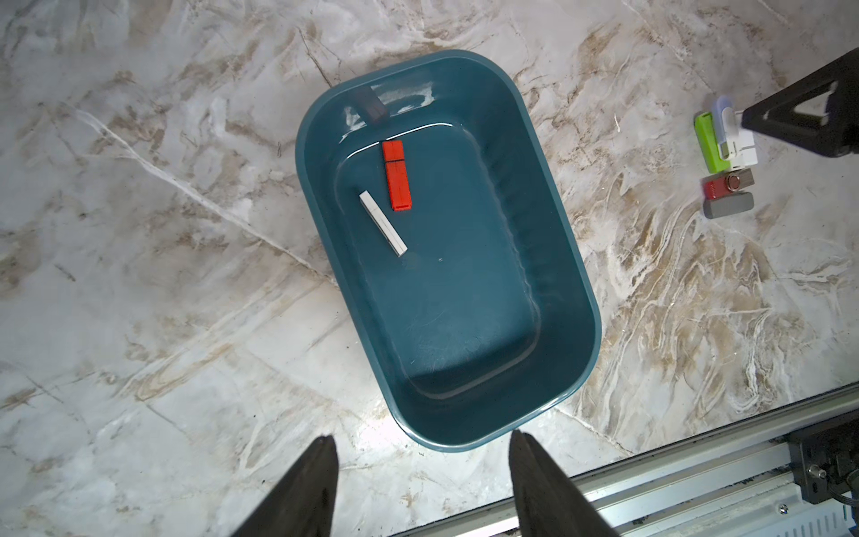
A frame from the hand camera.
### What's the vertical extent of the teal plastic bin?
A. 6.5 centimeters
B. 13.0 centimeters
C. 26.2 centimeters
A.

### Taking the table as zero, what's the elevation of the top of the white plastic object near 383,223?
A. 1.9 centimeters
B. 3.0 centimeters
A.

